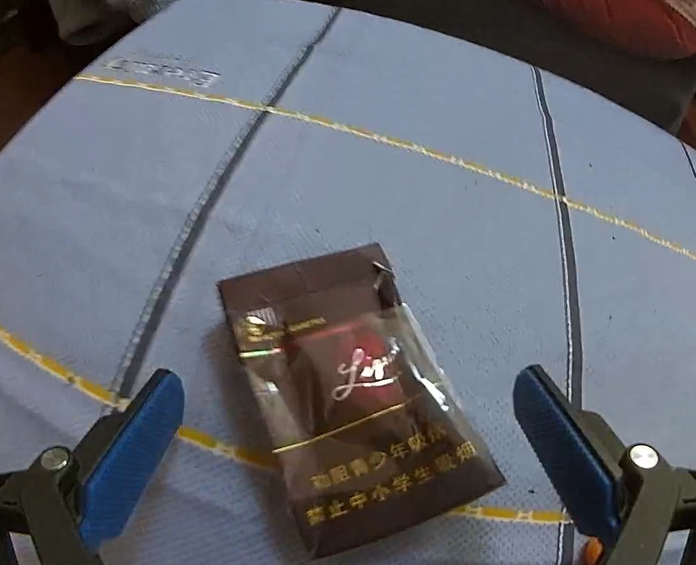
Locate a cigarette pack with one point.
359,397

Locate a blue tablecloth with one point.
415,131

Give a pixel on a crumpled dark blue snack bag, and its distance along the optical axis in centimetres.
not found

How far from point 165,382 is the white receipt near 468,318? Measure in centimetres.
no white receipt in view

